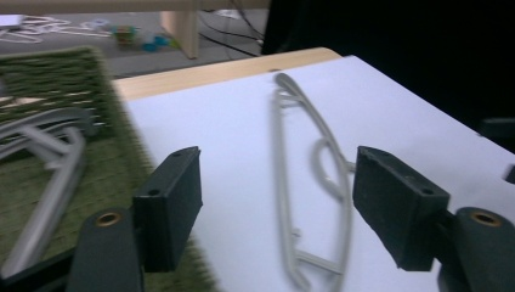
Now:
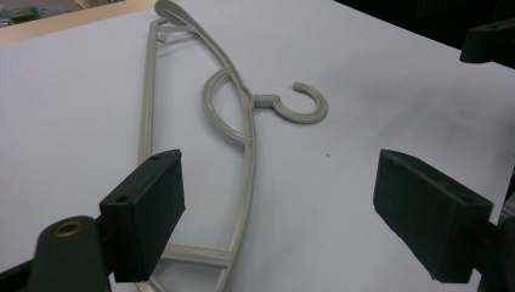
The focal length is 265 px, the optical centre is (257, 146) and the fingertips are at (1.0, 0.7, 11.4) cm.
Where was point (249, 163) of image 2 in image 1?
[346, 208]
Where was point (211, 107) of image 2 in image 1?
[319, 164]
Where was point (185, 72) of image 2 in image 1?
[297, 132]
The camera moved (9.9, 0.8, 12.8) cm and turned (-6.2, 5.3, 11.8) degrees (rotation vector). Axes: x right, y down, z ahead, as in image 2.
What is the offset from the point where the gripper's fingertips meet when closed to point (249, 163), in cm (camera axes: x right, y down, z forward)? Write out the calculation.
In image 1: (346, 208)
Lens distortion: small
Without the rotation = (346, 208) rotated by (6.2, -5.3, -11.8) degrees = (326, 161)
Shift in x = 326 − 249 = 77 px
Pixels from centre = 326 − 257 = 69 px
Depth = (focal length × move right − pixels from centre × move ahead) / shift = (265 × 9.9 − 69 × 12.8) / 77 = (2623.5 − 883.2) / 77 = 1740.3 / 77 = 22.6 cm
Right of the camera = (x − centre x) × depth / focal length = (249 − 257) × 22.6 / 265 = -0.7 cm
Down from the camera = (y − centre y) × depth / focal length = (163 − 146) × 22.6 / 265 = 1.4 cm
Offset = (right, down, depth) − fingertips = (-0.7, 1.4, 22.6) − (1.0, 0.7, 11.4) = (-1.7, 0.7, 11.2) cm
Between the fingers? no
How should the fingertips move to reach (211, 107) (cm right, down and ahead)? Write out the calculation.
In image 1: (319, 164)
Lens distortion: small
Without the rotation = (319, 164) rotated by (6.2, -5.3, -11.8) degrees = (293, 125)
Shift in x = 293 − 211 = 82 px
Pixels from centre = 293 − 257 = 36 px
Depth = (focal length × move right − pixels from centre × move ahead) / shift = (265 × 9.9 − 36 × 12.8) / 82 = (2623.5 − 460.8) / 82 = 2162.7 / 82 = 26.4 cm
Right of the camera = (x − centre x) × depth / focal length = (211 − 257) × 26.4 / 265 = -4.6 cm
Down from the camera = (y − centre y) × depth / focal length = (107 − 146) × 26.4 / 265 = -3.9 cm
Offset = (right, down, depth) − fingertips = (-4.6, -3.9, 26.4) − (1.0, 0.7, 11.4) = (-5.6, -4.6, 15.0) cm
Between the fingers? no
